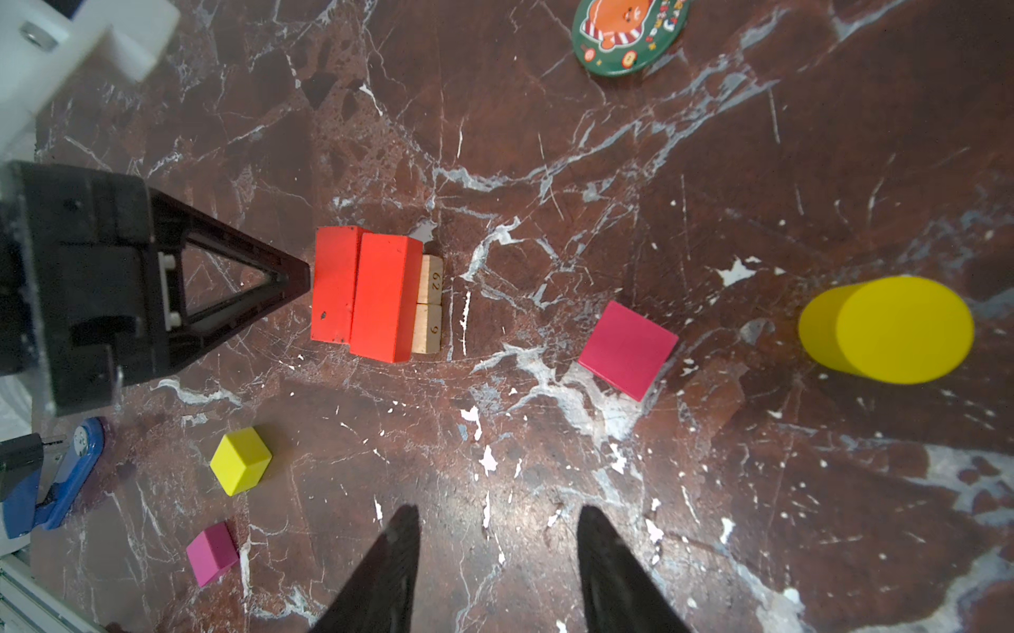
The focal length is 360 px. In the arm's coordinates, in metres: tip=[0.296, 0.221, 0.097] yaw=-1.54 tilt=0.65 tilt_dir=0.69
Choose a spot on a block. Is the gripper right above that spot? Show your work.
Block: at (628, 348)
Where the gripper would land: (566, 434)
Gap right in the picture ≈ 0.030 m
Gap up in the picture ≈ 0.040 m
Picture right, in the arm's axes = (cos(yaw), sin(yaw)) = (cos(-1.54), sin(-1.54)) = (0.031, -1.000)
Picture up, in the arm's axes = (-sin(yaw), cos(yaw)) = (1.000, 0.031)
Move = gap right * picture right + gap up * picture up = 0.030 * (0.031, -1.000) + 0.040 * (1.000, 0.031) = (0.041, -0.029) m
Goal = tip + move = (0.296, 0.221) + (0.041, -0.029) = (0.337, 0.192) m
Distance to move = sqrt(0.041^2 + (-0.029)^2) = 0.050 m
Lined up (within 0.02 m)? 0.050 >= 0.02, so no
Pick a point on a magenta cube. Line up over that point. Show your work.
Magenta cube: at (213, 555)
Where the gripper would land: (566, 434)
Gap right in the picture ≈ -0.256 m
Gap up in the picture ≈ -0.105 m
Picture right, in the arm's axes = (cos(yaw), sin(yaw)) = (cos(-1.54), sin(-1.54)) = (0.031, -1.000)
Picture up, in the arm's axes = (-sin(yaw), cos(yaw)) = (1.000, 0.031)
Move = gap right * picture right + gap up * picture up = -0.256 * (0.031, -1.000) + (-0.105) * (1.000, 0.031) = (-0.113, 0.253) m
Goal = tip + move = (0.296, 0.221) + (-0.113, 0.253) = (0.183, 0.474) m
Distance to move = sqrt((-0.113)^2 + 0.253^2) = 0.277 m
Lined up before moving (within 0.02 m)? 0.277 >= 0.02, so no
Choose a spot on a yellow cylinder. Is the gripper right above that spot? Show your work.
Yellow cylinder: at (892, 328)
Where the gripper would land: (566, 434)
Gap right in the picture ≈ 0.105 m
Gap up in the picture ≈ 0.047 m
Picture right, in the arm's axes = (cos(yaw), sin(yaw)) = (cos(-1.54), sin(-1.54)) = (0.031, -1.000)
Picture up, in the arm's axes = (-sin(yaw), cos(yaw)) = (1.000, 0.031)
Move = gap right * picture right + gap up * picture up = 0.105 * (0.031, -1.000) + 0.047 * (1.000, 0.031) = (0.050, -0.104) m
Goal = tip + move = (0.296, 0.221) + (0.050, -0.104) = (0.346, 0.117) m
Distance to move = sqrt(0.050^2 + (-0.104)^2) = 0.115 m
Lined up (within 0.02 m)? 0.115 >= 0.02, so no
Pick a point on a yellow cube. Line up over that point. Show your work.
Yellow cube: at (241, 458)
Where the gripper would land: (566, 434)
Gap right in the picture ≈ -0.216 m
Gap up in the picture ≈ -0.032 m
Picture right, in the arm's axes = (cos(yaw), sin(yaw)) = (cos(-1.54), sin(-1.54)) = (0.031, -1.000)
Picture up, in the arm's axes = (-sin(yaw), cos(yaw)) = (1.000, 0.031)
Move = gap right * picture right + gap up * picture up = -0.216 * (0.031, -1.000) + (-0.032) * (1.000, 0.031) = (-0.039, 0.215) m
Goal = tip + move = (0.296, 0.221) + (-0.039, 0.215) = (0.257, 0.436) m
Distance to move = sqrt((-0.039)^2 + 0.215^2) = 0.219 m
Lined up before moving (within 0.02 m)? 0.219 >= 0.02, so no
